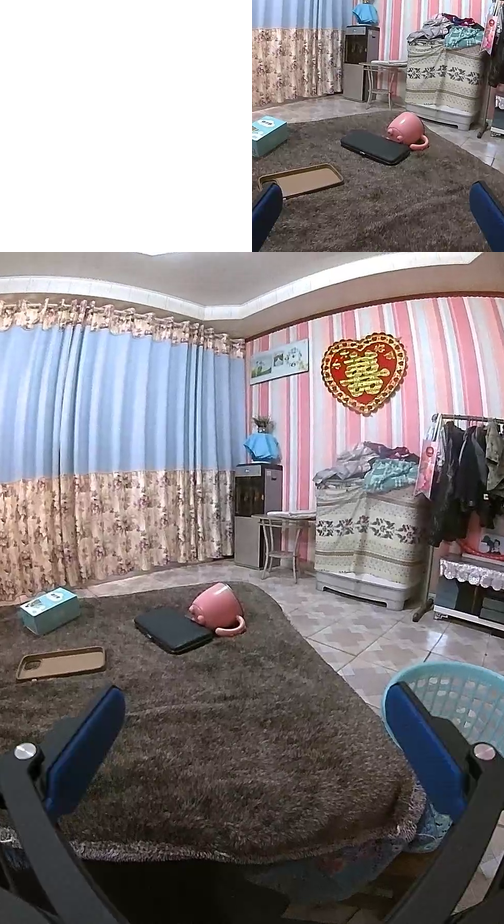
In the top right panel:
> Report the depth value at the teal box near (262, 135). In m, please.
0.452 m
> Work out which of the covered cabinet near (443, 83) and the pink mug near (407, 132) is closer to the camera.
The pink mug
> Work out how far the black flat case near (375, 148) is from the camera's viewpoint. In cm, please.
50.6 cm
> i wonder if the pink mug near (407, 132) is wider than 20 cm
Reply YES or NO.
NO
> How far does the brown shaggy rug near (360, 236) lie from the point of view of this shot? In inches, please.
10.7 in
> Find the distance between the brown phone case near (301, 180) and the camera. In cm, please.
39.4 cm
